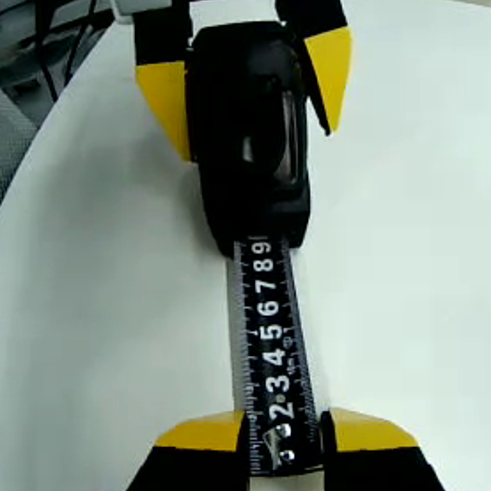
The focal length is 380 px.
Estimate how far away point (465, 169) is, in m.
0.204
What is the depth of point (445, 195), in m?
0.190
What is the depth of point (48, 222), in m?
0.187
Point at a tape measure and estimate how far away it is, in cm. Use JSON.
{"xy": [273, 358], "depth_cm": 12.8}
